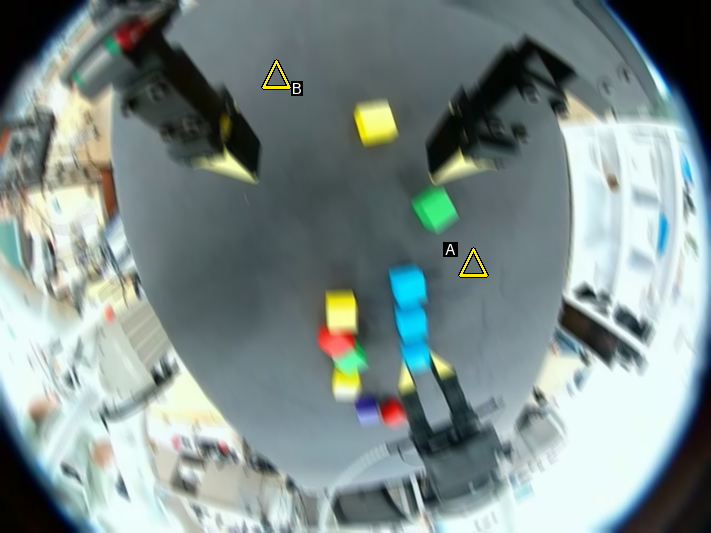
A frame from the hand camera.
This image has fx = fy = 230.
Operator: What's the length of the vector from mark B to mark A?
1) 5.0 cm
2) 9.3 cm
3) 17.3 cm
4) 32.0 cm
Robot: 4)
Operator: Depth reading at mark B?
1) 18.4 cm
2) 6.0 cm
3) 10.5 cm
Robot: 1)
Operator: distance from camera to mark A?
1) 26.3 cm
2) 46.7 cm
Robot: 1)
